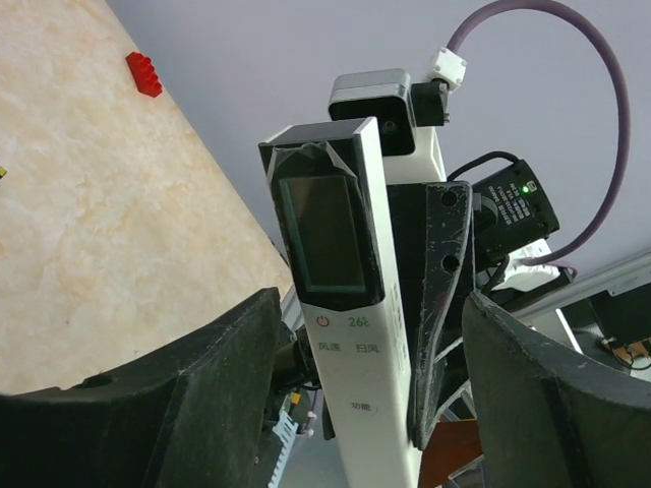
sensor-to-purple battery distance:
Can't see any purple battery.
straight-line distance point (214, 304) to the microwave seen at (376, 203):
Not in the image.
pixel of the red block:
(143, 74)
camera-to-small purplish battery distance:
Not in view.
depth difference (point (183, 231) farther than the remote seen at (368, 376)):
50.0 cm.
